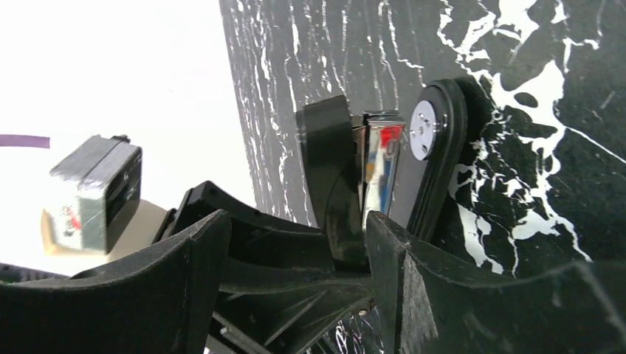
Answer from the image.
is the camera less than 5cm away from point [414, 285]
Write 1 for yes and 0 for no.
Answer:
0
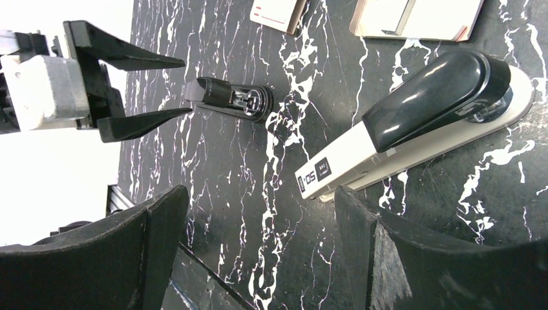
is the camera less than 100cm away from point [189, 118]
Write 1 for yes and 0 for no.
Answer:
1
